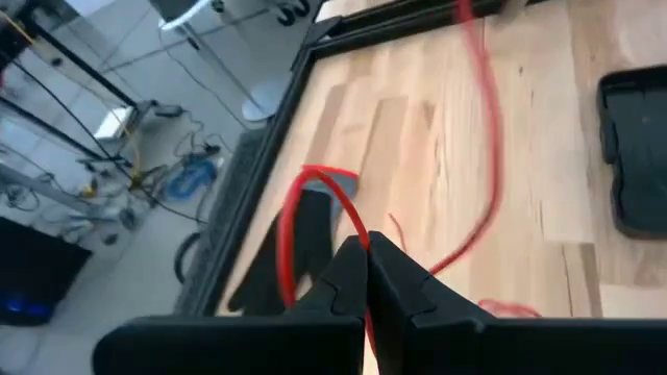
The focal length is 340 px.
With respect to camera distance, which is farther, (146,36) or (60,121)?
(146,36)

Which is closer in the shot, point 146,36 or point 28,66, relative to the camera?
point 28,66

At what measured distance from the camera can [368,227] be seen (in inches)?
14.00

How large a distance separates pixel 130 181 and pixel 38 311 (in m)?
0.870

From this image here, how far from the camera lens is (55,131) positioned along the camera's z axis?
220.2cm

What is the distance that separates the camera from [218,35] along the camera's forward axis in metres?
2.921

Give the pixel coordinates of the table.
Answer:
[489, 124]

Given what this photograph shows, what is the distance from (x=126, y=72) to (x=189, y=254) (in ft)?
9.192

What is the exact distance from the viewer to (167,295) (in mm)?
1523

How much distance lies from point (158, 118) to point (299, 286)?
2.659 meters

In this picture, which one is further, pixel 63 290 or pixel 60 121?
pixel 60 121

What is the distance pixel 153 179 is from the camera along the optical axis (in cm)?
211.0

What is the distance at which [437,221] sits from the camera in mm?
324

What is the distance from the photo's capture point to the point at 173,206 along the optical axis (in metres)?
1.844

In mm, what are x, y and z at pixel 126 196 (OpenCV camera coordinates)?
(-1353, 35, 2163)

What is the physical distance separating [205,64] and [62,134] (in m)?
1.121

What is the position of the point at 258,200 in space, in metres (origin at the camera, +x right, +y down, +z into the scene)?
(-0.104, 0.013, 0.455)

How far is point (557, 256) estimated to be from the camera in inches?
10.37

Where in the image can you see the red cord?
(360, 231)
